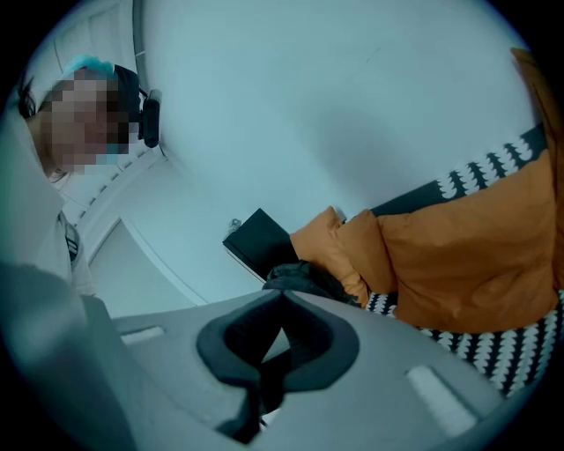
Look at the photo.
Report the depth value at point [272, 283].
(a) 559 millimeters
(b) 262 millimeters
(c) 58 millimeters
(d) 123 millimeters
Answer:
a
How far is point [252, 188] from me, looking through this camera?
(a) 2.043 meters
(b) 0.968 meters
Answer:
b
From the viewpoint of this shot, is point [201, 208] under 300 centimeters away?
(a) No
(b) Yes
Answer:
b
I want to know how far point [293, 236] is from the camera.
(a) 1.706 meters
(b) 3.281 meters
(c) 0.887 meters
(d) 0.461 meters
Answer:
c
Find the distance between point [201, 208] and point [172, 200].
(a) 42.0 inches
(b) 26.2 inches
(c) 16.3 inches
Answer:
c
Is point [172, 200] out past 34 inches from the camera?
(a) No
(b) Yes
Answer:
b
